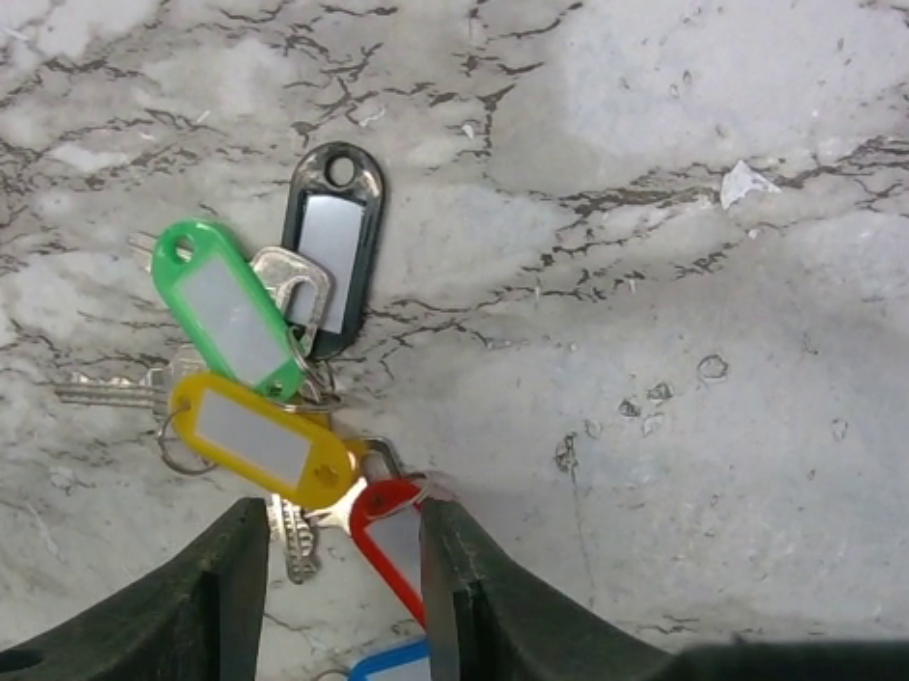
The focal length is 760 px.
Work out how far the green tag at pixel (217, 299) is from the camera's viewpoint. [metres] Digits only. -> 0.18
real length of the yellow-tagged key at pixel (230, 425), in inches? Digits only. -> 2
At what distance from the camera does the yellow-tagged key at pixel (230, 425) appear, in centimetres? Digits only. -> 18
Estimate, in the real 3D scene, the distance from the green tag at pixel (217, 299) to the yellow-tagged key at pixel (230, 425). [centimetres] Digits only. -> 3
